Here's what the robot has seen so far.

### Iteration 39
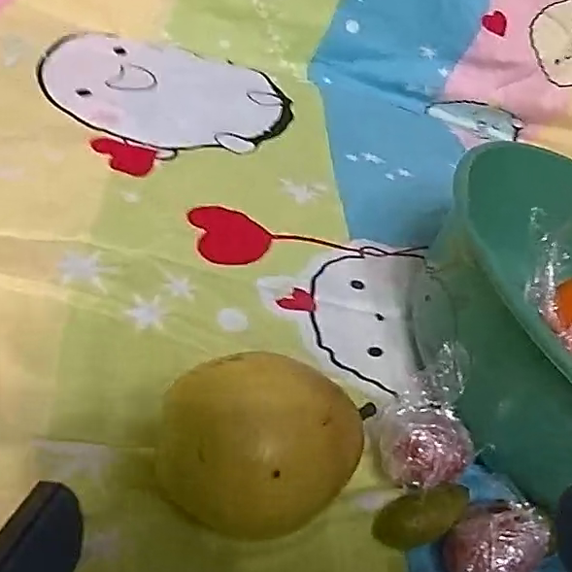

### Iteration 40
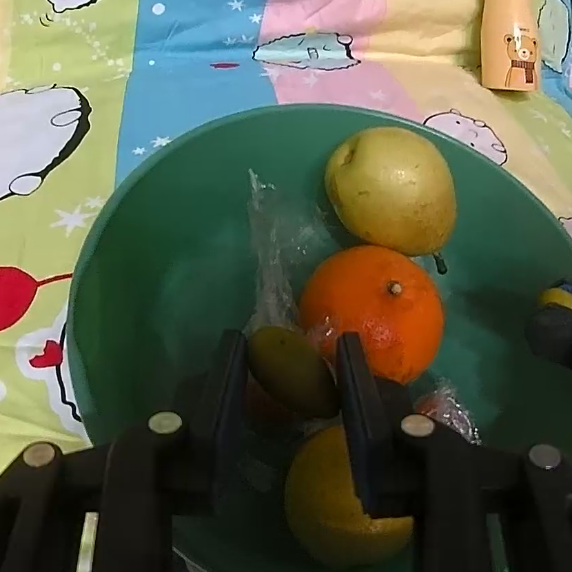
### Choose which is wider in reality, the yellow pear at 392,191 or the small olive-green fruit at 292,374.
yellow pear

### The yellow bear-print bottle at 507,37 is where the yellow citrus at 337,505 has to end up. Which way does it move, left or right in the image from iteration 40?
right

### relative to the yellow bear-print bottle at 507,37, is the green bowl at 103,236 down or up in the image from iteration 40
down

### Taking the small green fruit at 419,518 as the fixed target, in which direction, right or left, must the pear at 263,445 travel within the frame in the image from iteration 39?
right

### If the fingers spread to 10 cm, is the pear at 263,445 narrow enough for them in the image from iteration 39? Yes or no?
yes

